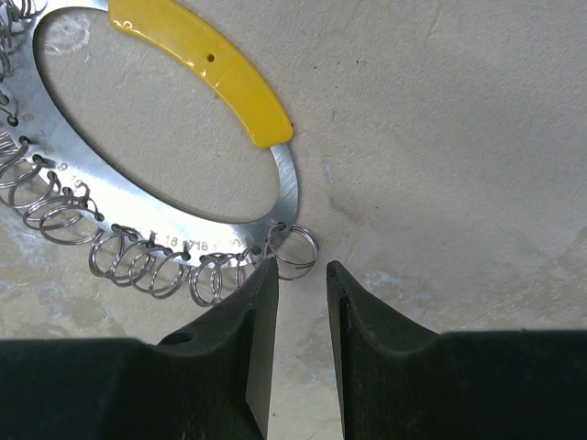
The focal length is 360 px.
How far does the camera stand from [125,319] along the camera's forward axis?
176 mm

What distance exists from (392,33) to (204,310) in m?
0.145

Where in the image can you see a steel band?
(110, 206)

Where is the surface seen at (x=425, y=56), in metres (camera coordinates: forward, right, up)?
(0.136, 0.048, 0.064)

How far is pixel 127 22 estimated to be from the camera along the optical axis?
0.128 m

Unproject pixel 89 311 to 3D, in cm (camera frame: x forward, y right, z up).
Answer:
(17.4, -10.3, -4.2)

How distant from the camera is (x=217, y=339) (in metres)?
0.064

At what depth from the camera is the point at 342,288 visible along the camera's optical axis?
104mm

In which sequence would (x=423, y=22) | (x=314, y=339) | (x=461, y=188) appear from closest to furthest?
(x=423, y=22)
(x=461, y=188)
(x=314, y=339)

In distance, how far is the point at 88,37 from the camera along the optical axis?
0.132 m

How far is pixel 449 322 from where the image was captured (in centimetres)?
17.9

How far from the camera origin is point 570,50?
0.444 feet

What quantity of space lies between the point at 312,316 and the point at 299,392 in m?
0.050

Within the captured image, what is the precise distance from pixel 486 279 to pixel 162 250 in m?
0.152

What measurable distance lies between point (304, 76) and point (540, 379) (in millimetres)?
129

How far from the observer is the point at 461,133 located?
0.146 m

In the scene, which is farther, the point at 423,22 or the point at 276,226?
the point at 276,226

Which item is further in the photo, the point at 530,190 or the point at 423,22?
the point at 530,190
